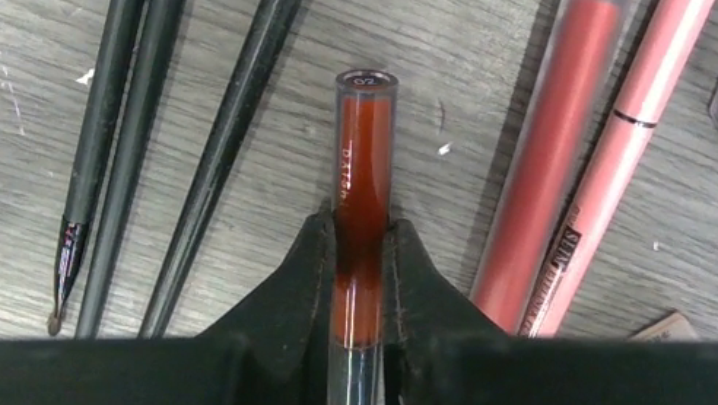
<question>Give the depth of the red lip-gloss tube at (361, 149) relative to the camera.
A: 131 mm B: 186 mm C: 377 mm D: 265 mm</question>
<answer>A</answer>
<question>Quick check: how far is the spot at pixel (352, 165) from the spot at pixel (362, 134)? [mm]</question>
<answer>7 mm</answer>
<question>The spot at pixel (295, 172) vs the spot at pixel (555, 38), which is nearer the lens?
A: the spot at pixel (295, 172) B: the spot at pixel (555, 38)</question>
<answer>B</answer>
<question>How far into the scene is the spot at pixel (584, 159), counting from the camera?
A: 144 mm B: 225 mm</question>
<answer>A</answer>
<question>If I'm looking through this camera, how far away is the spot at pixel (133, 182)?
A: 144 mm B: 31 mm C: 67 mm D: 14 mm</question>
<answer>A</answer>
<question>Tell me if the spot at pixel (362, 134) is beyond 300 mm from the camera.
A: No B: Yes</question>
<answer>A</answer>
